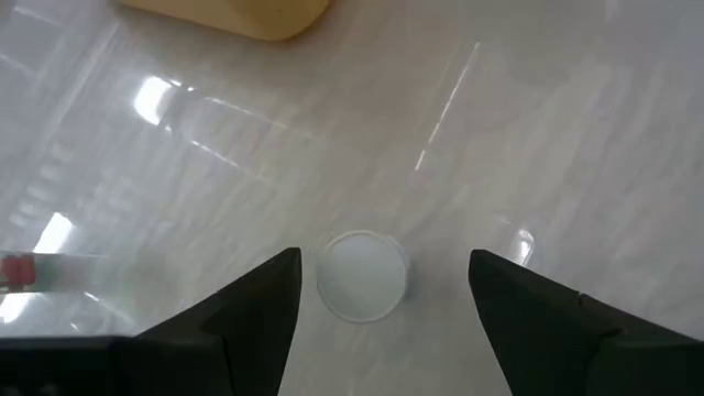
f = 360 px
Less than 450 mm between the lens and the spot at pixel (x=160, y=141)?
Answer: Yes
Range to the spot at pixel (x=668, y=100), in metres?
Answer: It's 0.153 m away.
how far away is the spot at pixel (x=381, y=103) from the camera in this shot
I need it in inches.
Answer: About 7.1 in from the camera.
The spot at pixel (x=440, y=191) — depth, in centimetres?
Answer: The spot at pixel (x=440, y=191) sits about 16.6 cm away.
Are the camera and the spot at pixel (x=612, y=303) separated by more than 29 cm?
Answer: No
